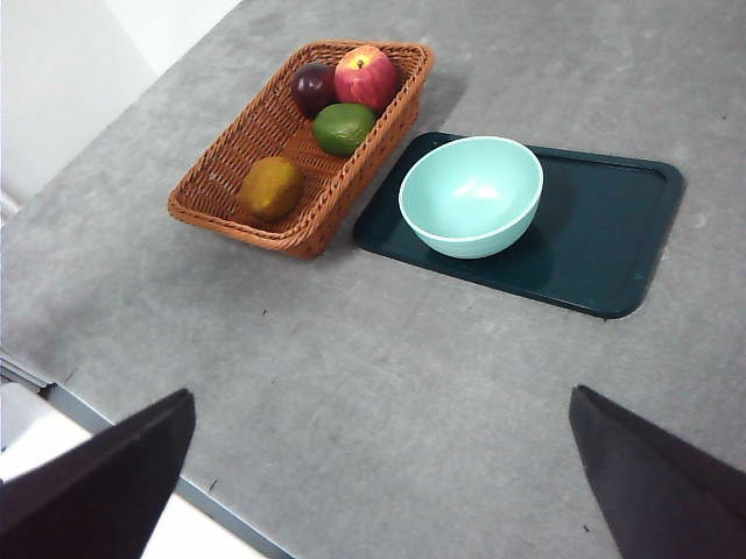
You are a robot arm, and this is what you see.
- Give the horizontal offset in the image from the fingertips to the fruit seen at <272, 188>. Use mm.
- Left by 111 mm
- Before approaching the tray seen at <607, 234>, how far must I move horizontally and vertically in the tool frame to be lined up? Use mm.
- Right by 186 mm, down by 52 mm
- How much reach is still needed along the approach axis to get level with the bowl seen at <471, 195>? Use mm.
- Approximately 383 mm
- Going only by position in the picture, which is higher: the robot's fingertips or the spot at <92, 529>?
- The robot's fingertips
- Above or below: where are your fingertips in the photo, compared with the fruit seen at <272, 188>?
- Below
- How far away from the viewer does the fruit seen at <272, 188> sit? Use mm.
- Approximately 531 mm
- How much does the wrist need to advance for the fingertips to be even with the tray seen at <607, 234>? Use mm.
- Approximately 316 mm
